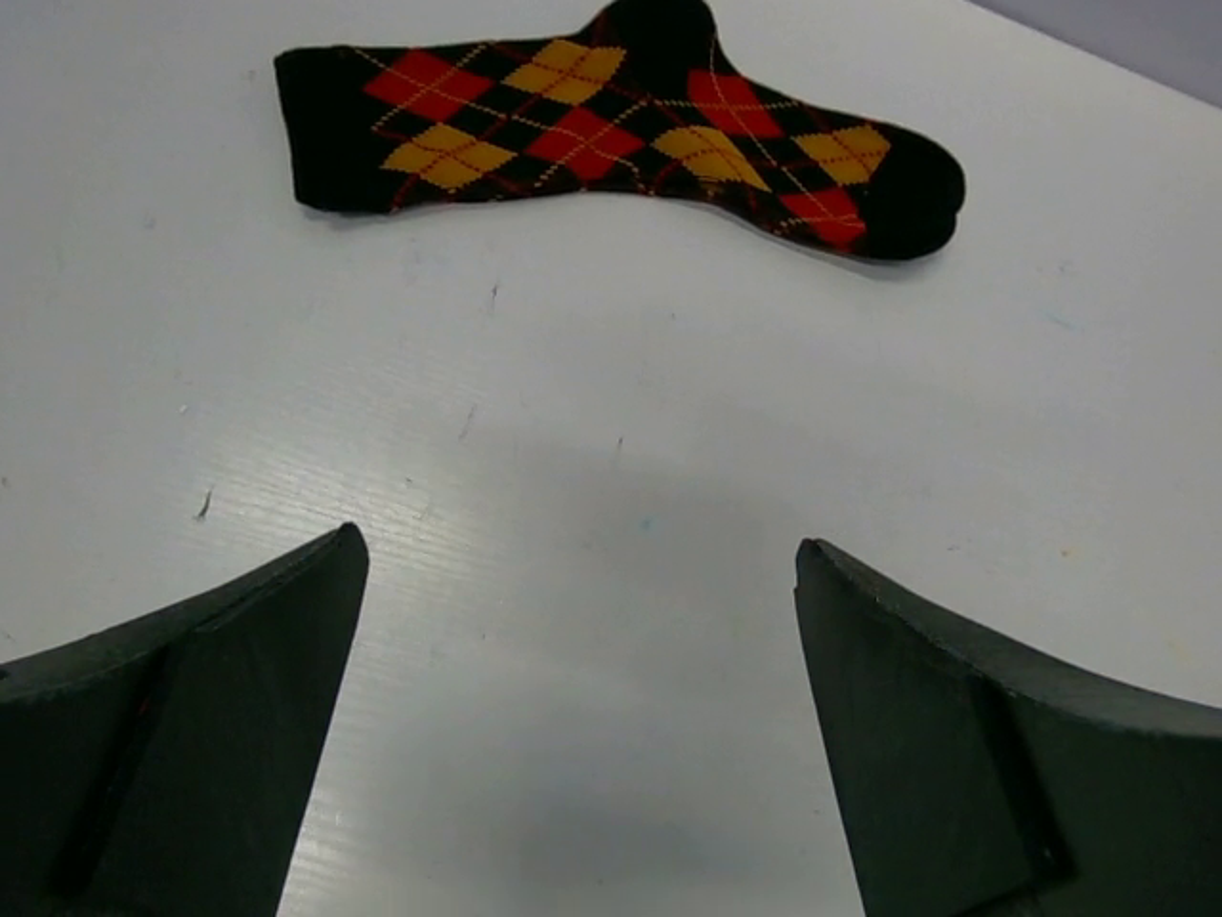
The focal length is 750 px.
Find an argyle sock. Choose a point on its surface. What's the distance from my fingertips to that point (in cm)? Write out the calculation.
Where the fingertips would meet: at (578, 552), depth: about 14.9 cm
Argyle sock: at (634, 104), depth: about 34.5 cm
Ahead = object depth - fingertip depth = 34.5 - 14.9 = 19.6 cm
Right of the fingertips: about 1.8 cm
Down from the fingertips: about -18.4 cm
Straight-line distance = sqrt(ahead^2 + right^2 + down^2) = sqrt(19.6^2 + 1.8^2 + (-18.4)^2) = 26.9 cm
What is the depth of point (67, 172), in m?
0.302
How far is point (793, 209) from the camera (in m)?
0.350
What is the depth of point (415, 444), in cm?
30.6
